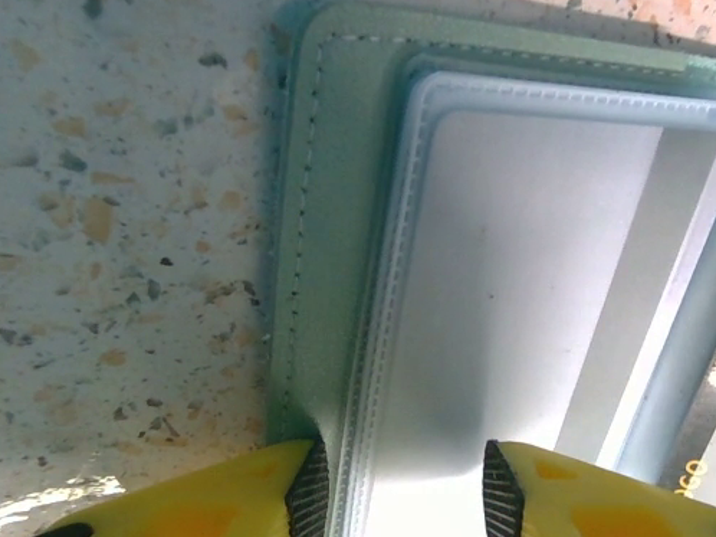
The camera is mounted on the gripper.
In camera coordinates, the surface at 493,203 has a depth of 7.4 cm.
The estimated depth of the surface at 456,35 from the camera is 6.9 cm.
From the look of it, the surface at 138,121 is 6.4 cm from the camera.
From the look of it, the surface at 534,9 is 7.2 cm from the camera.
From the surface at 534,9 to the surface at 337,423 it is 6.7 cm.
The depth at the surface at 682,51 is 8.2 cm.
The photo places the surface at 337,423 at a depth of 8.9 cm.
